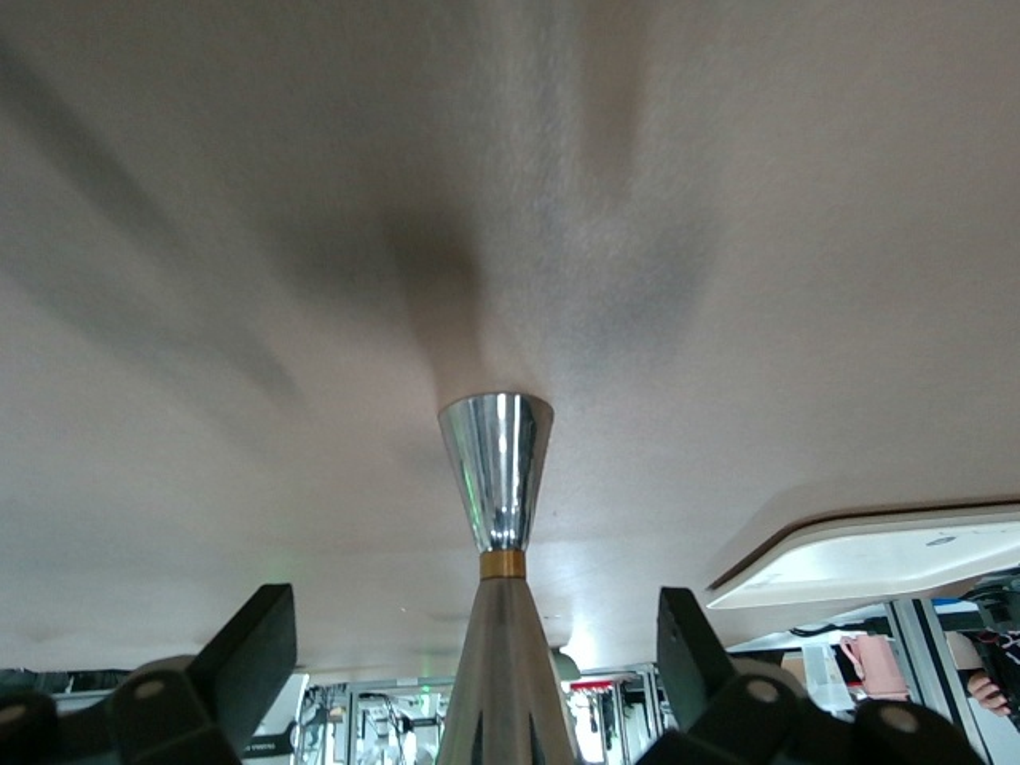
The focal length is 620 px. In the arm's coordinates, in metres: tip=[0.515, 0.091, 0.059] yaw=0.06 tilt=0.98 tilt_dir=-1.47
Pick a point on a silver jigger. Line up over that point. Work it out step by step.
Silver jigger: pixel (507, 717)
Where the gripper would land: (476, 622)
Error right in the picture ≈ 0.007 m
Error up in the picture ≈ -0.002 m
Picture right, in the arm's axes = (cos(yaw), sin(yaw)) = (cos(0.06), sin(0.06)) = (0.998, 0.060)
Picture up, in the arm's axes = (-sin(yaw), cos(yaw)) = (-0.060, 0.998)
Move = error right * picture right + error up * picture up = 0.007 * (0.998, 0.060) + (-0.002) * (-0.060, 0.998) = (0.007, -0.002) m
Target = tip + move = (0.515, 0.091) + (0.007, -0.002) = (0.522, 0.089) m
Length of the move = sqrt(0.007^2 + (-0.002)^2) = 0.007 m
Lined up before moving (within 0.02 m)? 0.007 < 0.02, so yes
